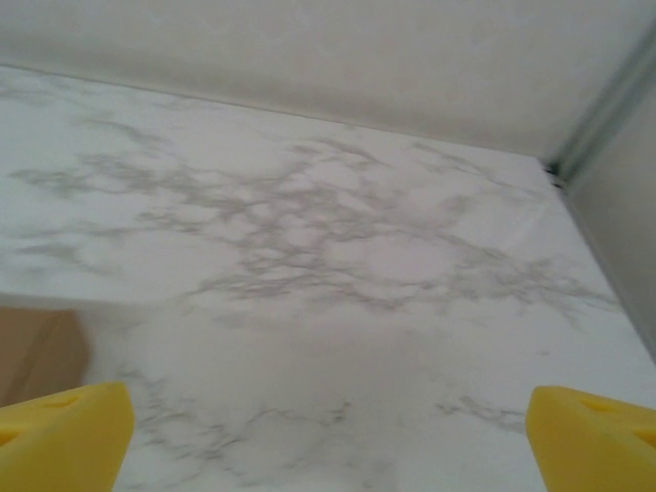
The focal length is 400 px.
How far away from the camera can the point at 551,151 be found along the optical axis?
54.8 cm

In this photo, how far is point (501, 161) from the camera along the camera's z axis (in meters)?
0.507

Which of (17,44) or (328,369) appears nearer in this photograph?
(328,369)

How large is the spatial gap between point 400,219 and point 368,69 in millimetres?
199

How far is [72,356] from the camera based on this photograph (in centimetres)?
22.9

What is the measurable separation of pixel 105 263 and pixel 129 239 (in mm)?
28

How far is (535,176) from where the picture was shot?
49.9cm

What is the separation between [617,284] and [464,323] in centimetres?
20.1

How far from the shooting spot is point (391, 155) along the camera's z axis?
1.536 feet

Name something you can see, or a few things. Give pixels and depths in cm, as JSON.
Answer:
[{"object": "box", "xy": [36, 353], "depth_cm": 20.0}]

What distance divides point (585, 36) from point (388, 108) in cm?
22.6

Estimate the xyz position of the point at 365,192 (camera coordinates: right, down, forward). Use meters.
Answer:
(0.039, -0.059, 0.414)

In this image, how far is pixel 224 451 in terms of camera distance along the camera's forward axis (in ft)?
0.762

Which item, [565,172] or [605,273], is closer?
[605,273]

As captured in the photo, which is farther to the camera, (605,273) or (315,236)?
(605,273)

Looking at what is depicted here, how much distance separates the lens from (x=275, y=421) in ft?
0.816

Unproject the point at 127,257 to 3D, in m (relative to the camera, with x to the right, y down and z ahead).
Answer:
(-0.153, 0.006, 0.307)

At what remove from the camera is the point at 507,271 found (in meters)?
0.377
